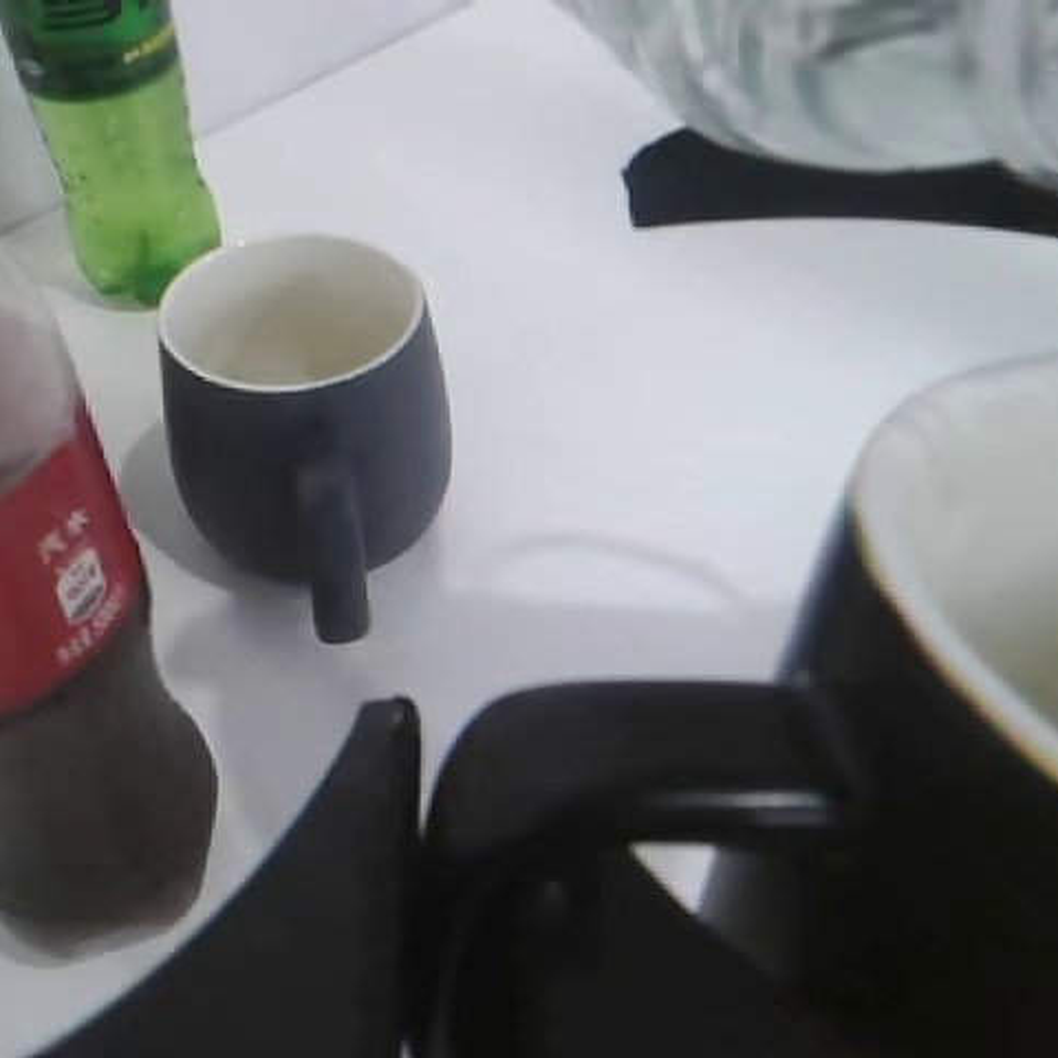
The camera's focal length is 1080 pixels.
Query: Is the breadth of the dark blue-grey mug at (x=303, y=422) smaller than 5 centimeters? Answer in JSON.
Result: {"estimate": false}
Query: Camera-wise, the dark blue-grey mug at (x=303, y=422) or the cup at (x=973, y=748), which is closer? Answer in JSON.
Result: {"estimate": "cup"}
